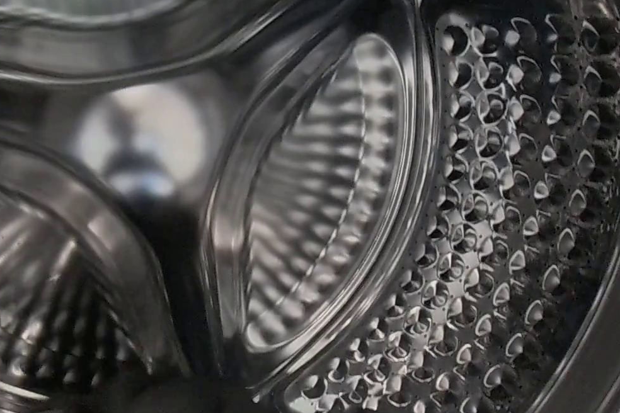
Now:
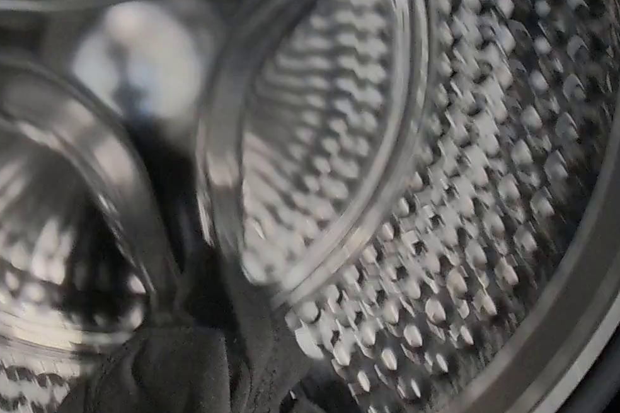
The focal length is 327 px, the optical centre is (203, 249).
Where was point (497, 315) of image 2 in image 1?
[500, 385]
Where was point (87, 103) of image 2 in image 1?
[89, 183]
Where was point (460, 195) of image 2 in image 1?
[465, 265]
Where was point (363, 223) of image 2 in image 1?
[364, 292]
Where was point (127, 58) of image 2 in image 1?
[132, 134]
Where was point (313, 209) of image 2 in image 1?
[314, 275]
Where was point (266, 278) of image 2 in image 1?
[267, 346]
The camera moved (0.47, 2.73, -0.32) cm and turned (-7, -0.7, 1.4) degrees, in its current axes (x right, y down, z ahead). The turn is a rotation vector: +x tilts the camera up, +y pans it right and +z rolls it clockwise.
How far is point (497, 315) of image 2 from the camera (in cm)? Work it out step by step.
In image 1: (500, 385)
Lens distortion: too large to triangulate
Estimated depth ≈ 18.1 cm
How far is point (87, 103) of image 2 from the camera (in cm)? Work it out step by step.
In image 1: (89, 183)
Lens distortion: too large to triangulate
Estimated depth ≈ 18.4 cm
